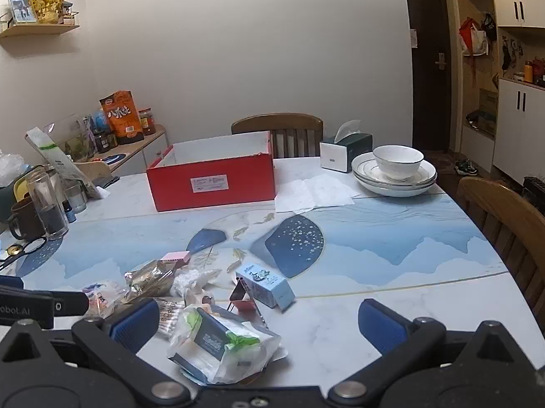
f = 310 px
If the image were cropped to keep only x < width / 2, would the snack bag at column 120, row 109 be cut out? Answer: no
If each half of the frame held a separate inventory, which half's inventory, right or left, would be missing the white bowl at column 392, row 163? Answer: left
